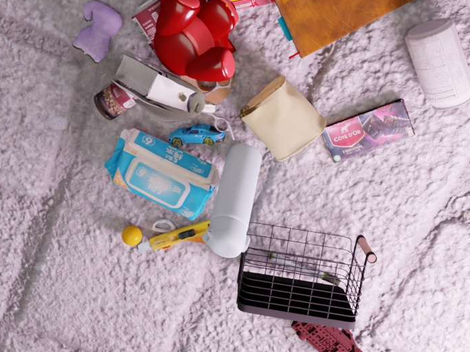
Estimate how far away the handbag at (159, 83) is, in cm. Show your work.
Edge pixels: (119, 63), (205, 112)
Real span across the view ≈ 16.3 cm
Apparent span = sqrt((205 - 119)^2 + (112 - 63)^2) = 99 px
Focal length ≈ 620 px
Depth = focal length * real span / apparent span = 620 * 16.3 / 99 = 102.1 cm
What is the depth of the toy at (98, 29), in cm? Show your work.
Edge pixels: (108, 5), (83, 53)
Real span across the view ≈ 9.5 cm
Apparent span = sqrt((108 - 83)^2 + (53 - 5)^2) = 54 px
Depth = focal length * real span / apparent span = 620 * 9.5 / 54 = 109.1 cm
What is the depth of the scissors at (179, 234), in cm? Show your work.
Edge pixels: (149, 243), (208, 228)
Real span across the view ≈ 12.1 cm
Apparent span = sqrt((208 - 149)^2 + (243 - 228)^2) = 61 px
Depth = focal length * real span / apparent span = 620 * 12.1 / 61 = 123.0 cm
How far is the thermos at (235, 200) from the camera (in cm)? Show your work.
Edge pixels: (252, 146), (221, 256)
Real span across the view ≈ 19.9 cm
Apparent span = sqrt((252 - 221)^2 + (256 - 146)^2) = 114 px
Depth = focal length * real span / apparent span = 620 * 19.9 / 114 = 108.2 cm
